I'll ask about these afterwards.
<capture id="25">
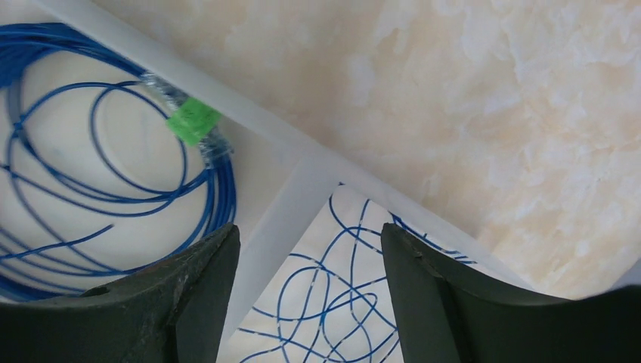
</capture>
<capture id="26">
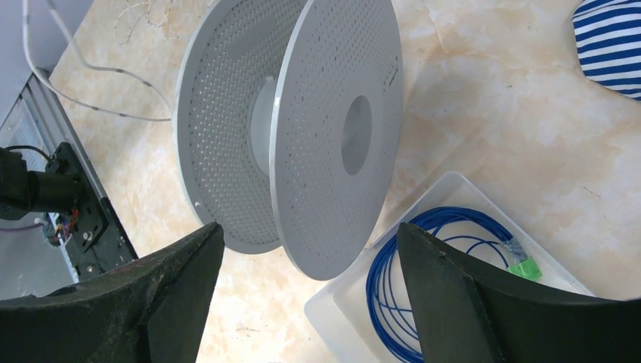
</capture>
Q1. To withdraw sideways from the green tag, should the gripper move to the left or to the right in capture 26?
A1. left

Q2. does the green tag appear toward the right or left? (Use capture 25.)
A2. left

